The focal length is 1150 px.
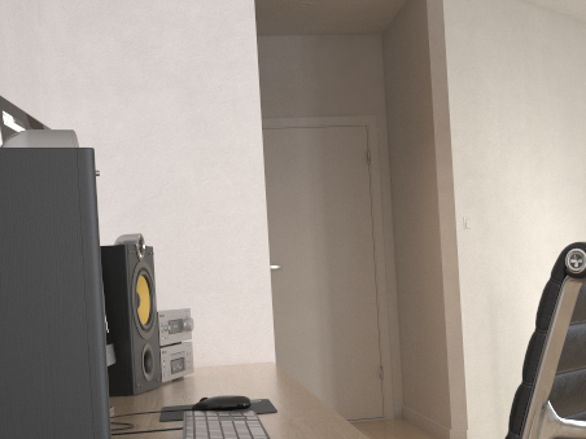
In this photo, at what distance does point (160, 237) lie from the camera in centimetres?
335

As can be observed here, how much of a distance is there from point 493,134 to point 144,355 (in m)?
4.59

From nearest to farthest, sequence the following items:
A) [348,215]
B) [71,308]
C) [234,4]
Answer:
[71,308], [234,4], [348,215]

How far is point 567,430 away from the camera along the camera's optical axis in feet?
3.99

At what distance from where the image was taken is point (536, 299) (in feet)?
23.4

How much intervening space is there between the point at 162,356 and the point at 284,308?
17.1 ft

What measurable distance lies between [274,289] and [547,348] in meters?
6.79

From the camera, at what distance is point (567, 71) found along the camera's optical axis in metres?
7.72

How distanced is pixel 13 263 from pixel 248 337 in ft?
8.24

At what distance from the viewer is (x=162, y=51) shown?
3381 mm

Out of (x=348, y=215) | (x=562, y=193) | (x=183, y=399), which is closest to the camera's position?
(x=183, y=399)

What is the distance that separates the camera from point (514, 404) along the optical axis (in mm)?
1192

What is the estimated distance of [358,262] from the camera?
8012 millimetres

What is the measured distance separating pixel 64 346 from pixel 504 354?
6132mm

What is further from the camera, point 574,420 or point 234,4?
point 234,4

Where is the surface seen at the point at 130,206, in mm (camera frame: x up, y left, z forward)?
(34, 456, 3344)

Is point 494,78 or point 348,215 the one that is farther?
point 348,215

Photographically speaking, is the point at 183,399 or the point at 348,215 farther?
the point at 348,215

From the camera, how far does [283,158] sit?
8.01 m

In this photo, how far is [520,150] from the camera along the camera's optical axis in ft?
23.4

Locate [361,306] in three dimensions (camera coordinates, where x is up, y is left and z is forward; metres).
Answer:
(-0.61, -0.47, 7.99)

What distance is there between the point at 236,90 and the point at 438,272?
11.3 feet

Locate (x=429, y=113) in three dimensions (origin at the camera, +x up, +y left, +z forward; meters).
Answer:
(0.62, -0.79, 6.67)
